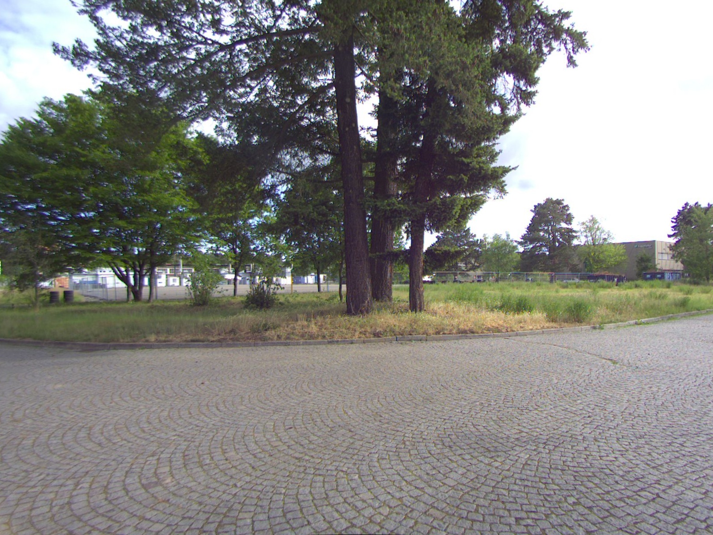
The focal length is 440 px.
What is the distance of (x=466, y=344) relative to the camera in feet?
31.5

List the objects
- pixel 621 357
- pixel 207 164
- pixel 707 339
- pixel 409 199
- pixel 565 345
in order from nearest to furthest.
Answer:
pixel 621 357 < pixel 565 345 < pixel 707 339 < pixel 207 164 < pixel 409 199

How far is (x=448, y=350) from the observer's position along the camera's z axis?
28.9 feet

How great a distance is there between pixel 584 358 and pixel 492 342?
2.37 metres

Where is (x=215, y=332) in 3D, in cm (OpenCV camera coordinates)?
(-358, 159, 1119)

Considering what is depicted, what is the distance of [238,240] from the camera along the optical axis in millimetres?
31006

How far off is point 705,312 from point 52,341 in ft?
72.4

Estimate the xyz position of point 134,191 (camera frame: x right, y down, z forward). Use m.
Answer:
(-11.42, -3.74, 22.72)

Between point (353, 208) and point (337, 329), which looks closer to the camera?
point (337, 329)

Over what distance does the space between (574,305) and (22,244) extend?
2236cm

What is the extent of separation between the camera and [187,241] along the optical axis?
27.4 meters

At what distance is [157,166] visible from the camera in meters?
25.6

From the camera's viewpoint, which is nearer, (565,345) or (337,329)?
(565,345)

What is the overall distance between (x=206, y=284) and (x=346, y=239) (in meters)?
10.6

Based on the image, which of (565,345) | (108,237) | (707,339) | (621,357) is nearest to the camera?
(621,357)

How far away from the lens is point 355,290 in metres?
12.9

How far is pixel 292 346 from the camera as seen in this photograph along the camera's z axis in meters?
10.0

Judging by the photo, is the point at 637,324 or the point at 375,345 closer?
the point at 375,345

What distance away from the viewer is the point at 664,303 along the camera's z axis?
62.5 ft

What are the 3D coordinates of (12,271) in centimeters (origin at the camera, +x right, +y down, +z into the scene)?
(-1550, 17, 1993)

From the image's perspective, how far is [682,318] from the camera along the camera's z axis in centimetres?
1503

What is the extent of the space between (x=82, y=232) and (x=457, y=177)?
19.1 metres

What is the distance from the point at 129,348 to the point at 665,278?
55.6m
